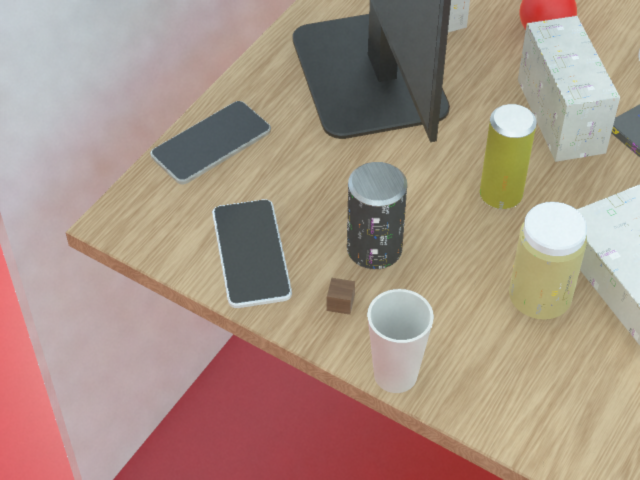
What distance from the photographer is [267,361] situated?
2337mm

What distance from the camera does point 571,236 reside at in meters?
1.333

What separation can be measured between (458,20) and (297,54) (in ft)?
0.747

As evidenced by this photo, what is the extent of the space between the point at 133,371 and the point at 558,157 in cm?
84.7

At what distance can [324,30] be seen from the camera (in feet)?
5.650

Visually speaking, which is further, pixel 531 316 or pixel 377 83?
pixel 377 83

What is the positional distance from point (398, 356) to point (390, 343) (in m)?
0.026

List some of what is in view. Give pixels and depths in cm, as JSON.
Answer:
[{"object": "can", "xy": [507, 156], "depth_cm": 145.2}, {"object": "monitor", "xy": [369, 71], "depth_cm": 167.0}]

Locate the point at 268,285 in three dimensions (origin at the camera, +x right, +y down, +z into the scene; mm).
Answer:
(-59, 52, 1446)

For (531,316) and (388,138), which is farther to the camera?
(388,138)

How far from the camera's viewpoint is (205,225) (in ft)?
4.967

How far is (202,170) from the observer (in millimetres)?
1561

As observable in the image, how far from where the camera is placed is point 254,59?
1700mm

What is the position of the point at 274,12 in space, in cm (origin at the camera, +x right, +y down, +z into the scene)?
(-7.1, -35.5, 195.9)

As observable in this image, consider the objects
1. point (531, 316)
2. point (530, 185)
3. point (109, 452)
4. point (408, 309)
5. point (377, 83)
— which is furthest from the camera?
point (109, 452)

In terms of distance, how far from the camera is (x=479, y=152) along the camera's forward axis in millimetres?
1590

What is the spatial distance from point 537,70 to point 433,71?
290 mm

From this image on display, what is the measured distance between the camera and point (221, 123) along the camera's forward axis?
1.612 meters
